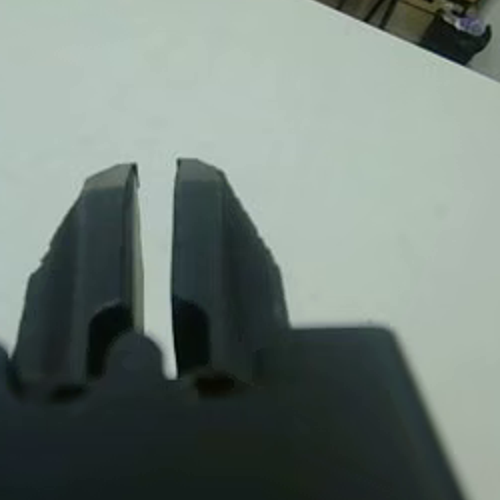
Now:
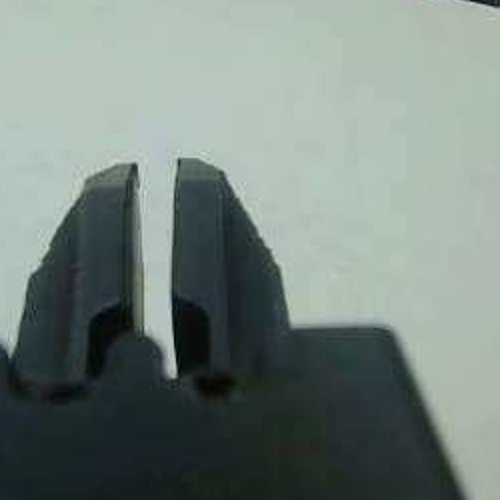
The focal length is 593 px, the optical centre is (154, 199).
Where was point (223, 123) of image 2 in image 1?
[172, 128]
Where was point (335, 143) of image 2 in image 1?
[275, 166]
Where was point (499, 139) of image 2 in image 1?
[431, 188]
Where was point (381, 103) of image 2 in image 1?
[329, 134]
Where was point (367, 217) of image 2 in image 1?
[286, 244]
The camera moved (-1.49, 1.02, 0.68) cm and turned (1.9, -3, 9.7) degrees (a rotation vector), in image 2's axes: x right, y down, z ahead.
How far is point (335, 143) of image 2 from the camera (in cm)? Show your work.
Same point in image 1: (275, 166)
Lens distortion: small
With the camera's turn undone = (275, 166) rotated by (-1.9, 3, -9.7) degrees = (302, 163)
Disparity in x = 302 − 335 = -33 px
Pixels from centre = 302 − 154 = 148 px
Depth = (focal length × move right − pixels from centre × move ahead) / disparity = (593 × (-1.49) − 148 × 0.68) / (-33) = (-883.57 − 100.64) / (-33) = -984.21 / (-33) = 29.8 cm
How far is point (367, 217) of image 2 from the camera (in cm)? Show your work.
Same point in image 1: (286, 244)
Lens distortion: small
With the camera's turn undone = (286, 244) rotated by (-1.9, 3, -9.7) degrees = (327, 239)
Disparity in x = 327 − 367 = -40 px
Pixels from centre = 327 − 154 = 173 px
Depth = (focal length × move right − pixels from centre × move ahead) / disparity = (593 × (-1.49) − 173 × 0.68) / (-40) = (-883.57 − 117.64) / (-40) = -1001.21 / (-40) = 25.0 cm
